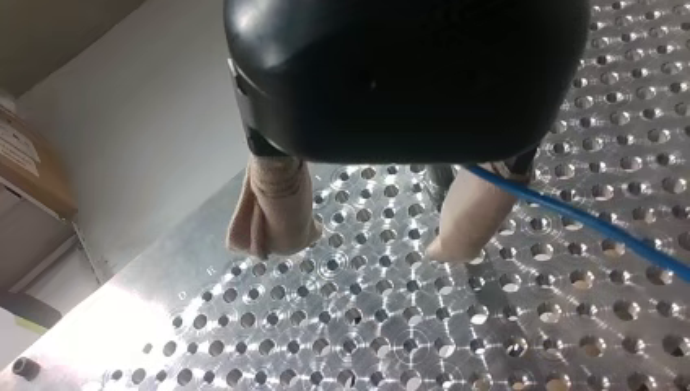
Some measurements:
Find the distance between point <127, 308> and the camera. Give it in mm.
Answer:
282 millimeters
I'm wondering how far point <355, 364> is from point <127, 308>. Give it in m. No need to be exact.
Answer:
0.14 meters
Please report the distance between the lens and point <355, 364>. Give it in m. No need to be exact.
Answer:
0.22 meters
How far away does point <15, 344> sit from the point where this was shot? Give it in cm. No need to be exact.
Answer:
75 centimeters
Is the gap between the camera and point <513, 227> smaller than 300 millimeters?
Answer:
Yes
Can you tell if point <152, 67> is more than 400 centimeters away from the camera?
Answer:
No
